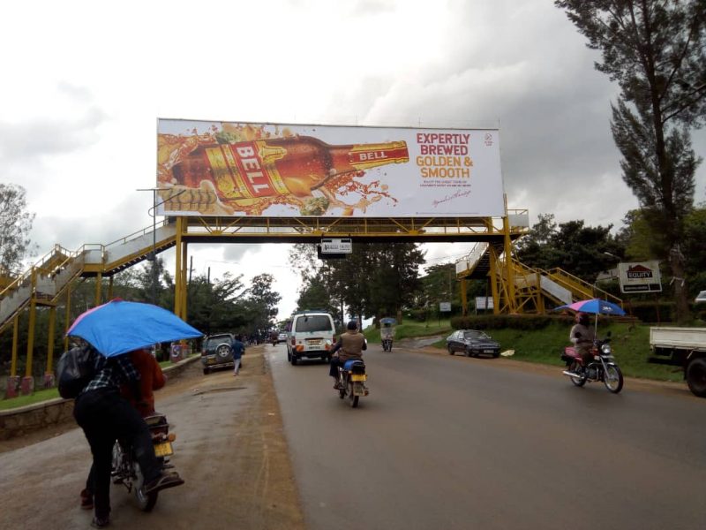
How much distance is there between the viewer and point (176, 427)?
29.7ft

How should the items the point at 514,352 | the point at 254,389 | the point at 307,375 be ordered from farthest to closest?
the point at 514,352 > the point at 307,375 > the point at 254,389

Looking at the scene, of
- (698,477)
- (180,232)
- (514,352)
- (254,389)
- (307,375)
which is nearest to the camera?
(698,477)

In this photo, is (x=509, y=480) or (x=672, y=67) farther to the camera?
(x=672, y=67)

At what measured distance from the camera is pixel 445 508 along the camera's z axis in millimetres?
4652

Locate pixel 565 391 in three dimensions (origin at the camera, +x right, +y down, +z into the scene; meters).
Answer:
(4.67, 2.79, 11.55)

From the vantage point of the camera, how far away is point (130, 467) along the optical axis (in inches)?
193

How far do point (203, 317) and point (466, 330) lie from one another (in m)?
21.7

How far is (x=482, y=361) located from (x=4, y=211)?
36.1 m

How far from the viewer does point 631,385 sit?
12836mm

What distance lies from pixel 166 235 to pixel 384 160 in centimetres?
1302

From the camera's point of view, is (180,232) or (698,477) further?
(180,232)

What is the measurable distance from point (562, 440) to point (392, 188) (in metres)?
24.1

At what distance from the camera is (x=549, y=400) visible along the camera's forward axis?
34.0 ft

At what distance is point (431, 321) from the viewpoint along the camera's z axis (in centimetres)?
6291

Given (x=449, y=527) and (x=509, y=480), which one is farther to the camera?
(x=509, y=480)

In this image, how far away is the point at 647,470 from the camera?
5.59 m

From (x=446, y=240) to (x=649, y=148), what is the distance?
14.3 m

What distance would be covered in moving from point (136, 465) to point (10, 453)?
5.41m

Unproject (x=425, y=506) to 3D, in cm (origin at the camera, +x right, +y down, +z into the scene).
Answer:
(65, 216, 470)

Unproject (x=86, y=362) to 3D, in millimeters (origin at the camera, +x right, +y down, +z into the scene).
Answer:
(-2255, 826, 4445)

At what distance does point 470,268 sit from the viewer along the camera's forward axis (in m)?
36.6

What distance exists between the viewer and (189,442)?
24.9 feet
